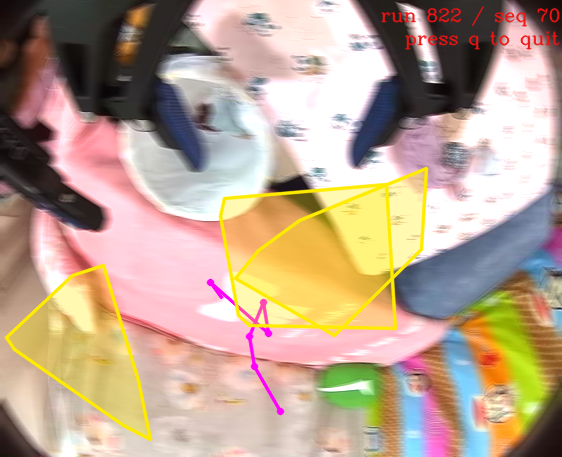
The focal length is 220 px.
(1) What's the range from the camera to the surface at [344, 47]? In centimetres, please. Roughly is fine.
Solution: 18cm.
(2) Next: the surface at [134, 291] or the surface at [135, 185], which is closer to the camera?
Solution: Should be the surface at [135, 185].
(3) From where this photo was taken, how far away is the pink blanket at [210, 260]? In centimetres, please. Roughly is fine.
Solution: 40cm, roughly.
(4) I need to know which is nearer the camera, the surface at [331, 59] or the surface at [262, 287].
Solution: The surface at [331, 59], I think.
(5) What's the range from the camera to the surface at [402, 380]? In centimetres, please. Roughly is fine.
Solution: It's 74cm away.
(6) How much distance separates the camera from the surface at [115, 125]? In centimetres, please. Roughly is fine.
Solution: Depth: 34cm.
